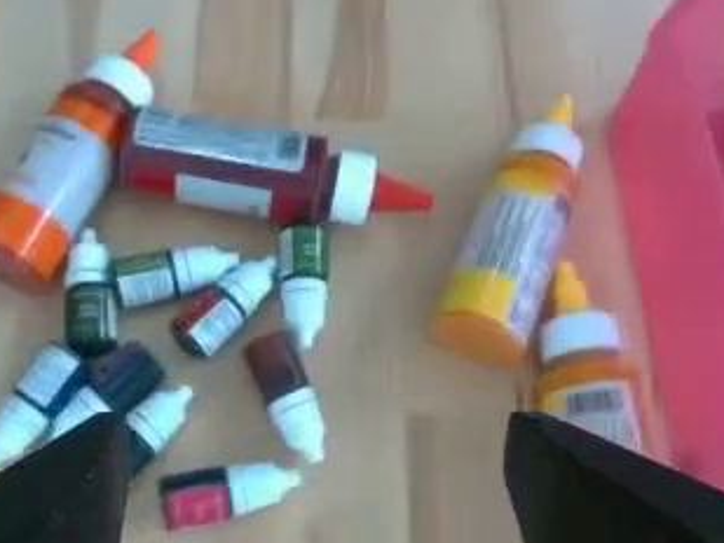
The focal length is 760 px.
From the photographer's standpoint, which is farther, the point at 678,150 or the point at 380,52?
the point at 380,52

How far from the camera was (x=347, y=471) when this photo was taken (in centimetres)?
27.5

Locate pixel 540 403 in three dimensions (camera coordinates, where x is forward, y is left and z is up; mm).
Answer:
(287, -64, -49)

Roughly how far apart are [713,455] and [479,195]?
13.2 centimetres

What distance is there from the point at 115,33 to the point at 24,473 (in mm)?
296

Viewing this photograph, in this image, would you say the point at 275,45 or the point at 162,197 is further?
the point at 275,45

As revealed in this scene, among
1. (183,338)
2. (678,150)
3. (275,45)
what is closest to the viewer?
(183,338)

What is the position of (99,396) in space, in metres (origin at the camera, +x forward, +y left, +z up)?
(0.253, 0.091, -0.043)

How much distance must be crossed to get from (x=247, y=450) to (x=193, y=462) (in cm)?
2.0

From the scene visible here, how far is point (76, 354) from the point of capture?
0.259 metres

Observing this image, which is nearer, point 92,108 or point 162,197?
point 92,108

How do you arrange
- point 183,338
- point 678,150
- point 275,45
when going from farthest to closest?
1. point 275,45
2. point 678,150
3. point 183,338

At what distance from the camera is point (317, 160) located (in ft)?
0.944

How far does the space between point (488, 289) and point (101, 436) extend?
0.203m

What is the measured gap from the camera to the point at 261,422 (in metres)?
0.275

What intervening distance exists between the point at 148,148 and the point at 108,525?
0.687 ft

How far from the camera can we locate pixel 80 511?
0.258 ft

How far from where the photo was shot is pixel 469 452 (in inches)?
11.28

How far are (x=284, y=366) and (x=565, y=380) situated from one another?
9.9 centimetres

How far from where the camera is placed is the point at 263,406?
0.277m

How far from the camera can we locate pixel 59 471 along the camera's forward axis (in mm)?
80

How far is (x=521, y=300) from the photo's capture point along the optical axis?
0.915 feet

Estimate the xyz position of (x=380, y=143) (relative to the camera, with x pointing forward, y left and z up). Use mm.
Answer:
(335, -7, 54)
